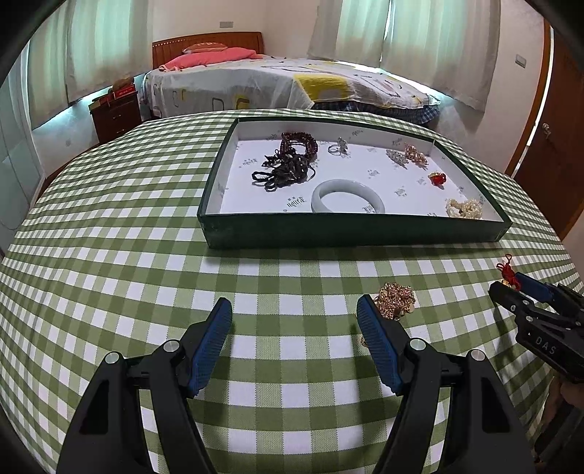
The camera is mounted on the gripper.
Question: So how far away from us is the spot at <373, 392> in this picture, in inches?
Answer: 4.0

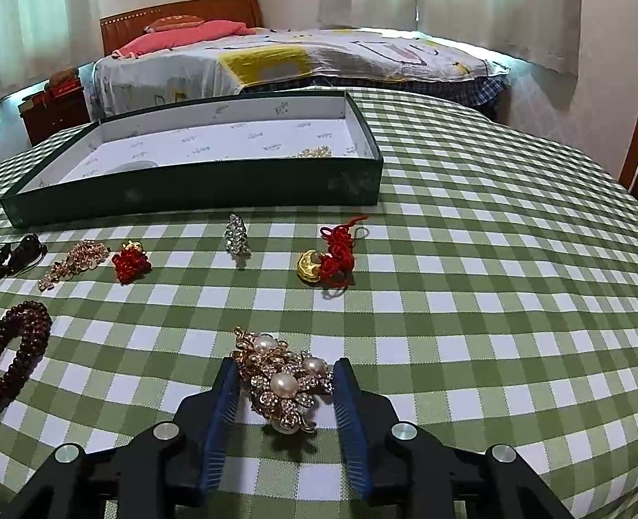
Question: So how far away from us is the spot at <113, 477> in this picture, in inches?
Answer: 2.0

